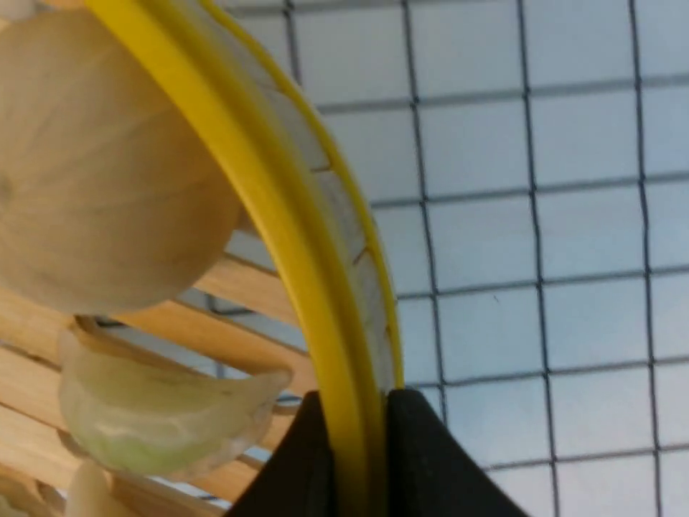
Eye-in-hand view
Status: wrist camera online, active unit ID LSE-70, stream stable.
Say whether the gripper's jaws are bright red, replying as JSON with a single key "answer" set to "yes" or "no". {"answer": "no"}
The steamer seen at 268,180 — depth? around 69 millimeters
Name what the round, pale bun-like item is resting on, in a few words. Wooden slats
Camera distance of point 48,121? around 99 millimeters
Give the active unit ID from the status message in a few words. LSE-70
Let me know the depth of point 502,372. around 269 millimeters
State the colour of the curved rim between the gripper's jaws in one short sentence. The curved rim is yellow.
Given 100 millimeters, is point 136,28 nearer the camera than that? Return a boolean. true
